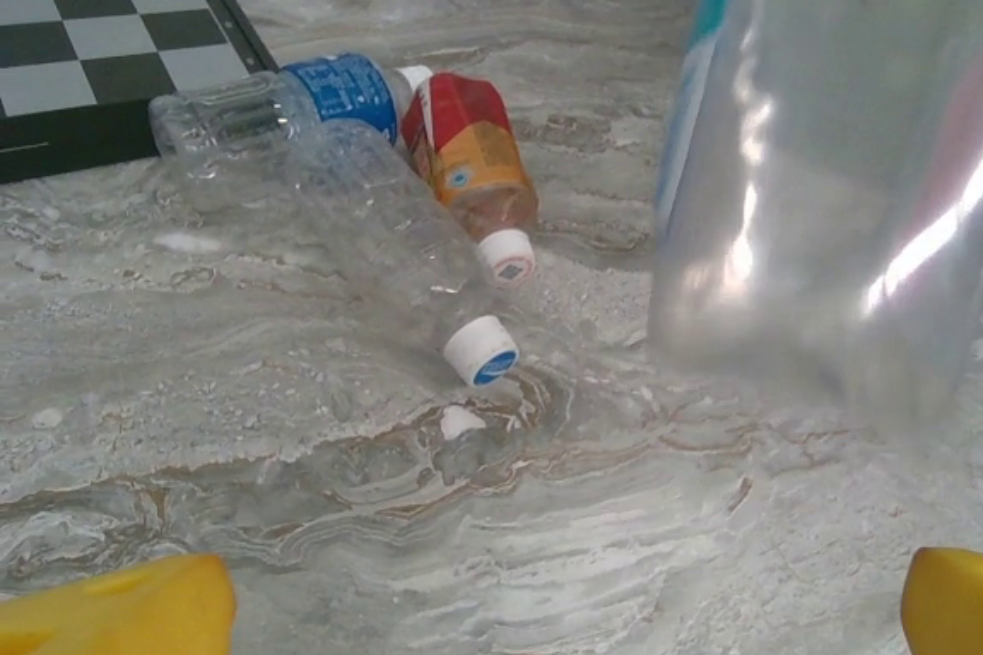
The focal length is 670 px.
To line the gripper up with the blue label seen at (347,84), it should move 0.121 m to the left and 0.039 m up.
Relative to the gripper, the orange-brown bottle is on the left.
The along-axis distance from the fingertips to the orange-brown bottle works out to 0.318 m.
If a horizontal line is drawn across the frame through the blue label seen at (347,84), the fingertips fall below it.
